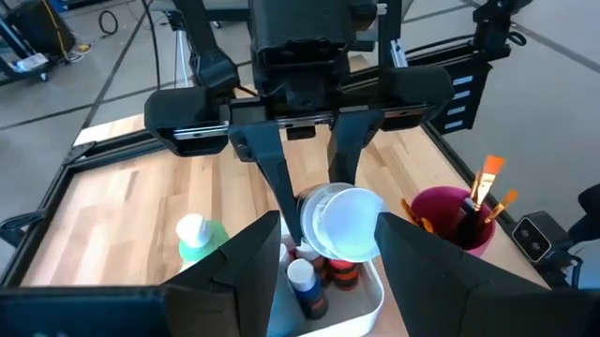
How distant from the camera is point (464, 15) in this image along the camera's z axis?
2.695 m

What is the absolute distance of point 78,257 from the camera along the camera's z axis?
49.9cm

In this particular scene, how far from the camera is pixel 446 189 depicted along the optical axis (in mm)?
312

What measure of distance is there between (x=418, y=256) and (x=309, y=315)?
307 millimetres

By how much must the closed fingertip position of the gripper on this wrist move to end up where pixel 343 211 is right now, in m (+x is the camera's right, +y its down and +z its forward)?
(0.005, -0.005, 0.001)

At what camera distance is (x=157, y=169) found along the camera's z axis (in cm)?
62.0

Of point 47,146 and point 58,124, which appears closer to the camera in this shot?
point 47,146

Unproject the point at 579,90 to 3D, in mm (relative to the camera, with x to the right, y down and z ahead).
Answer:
(1624, -475, 1761)

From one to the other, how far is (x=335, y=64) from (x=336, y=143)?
4.8 cm

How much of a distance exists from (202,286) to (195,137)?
0.148 metres

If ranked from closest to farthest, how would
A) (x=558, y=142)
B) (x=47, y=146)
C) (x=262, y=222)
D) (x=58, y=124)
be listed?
1. (x=262, y=222)
2. (x=558, y=142)
3. (x=47, y=146)
4. (x=58, y=124)

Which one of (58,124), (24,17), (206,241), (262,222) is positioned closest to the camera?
(262,222)

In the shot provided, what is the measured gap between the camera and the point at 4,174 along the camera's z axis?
7.272 feet

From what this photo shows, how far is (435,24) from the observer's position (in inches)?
104.73

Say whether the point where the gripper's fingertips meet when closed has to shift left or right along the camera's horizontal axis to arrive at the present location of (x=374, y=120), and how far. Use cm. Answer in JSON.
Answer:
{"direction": "right", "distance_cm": 3.3}

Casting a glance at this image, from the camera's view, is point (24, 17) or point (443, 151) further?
point (24, 17)

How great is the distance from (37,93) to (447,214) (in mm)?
4134

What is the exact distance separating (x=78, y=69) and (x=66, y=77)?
6.24 inches

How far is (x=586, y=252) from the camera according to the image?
0.344m

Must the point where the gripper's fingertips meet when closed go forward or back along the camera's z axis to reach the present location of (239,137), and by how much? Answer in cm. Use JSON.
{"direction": "forward", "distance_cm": 6.8}

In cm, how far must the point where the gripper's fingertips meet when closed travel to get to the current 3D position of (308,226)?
1.4

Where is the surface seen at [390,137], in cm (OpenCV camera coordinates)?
(16.4, -6.4, 56.6)

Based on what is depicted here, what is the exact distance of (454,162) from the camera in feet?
1.637

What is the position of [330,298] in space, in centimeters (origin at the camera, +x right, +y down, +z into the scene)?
(3.5, 15.8, 37.7)

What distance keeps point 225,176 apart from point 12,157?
2.782 m

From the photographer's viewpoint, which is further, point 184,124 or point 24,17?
point 24,17

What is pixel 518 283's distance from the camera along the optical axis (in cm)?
6.0
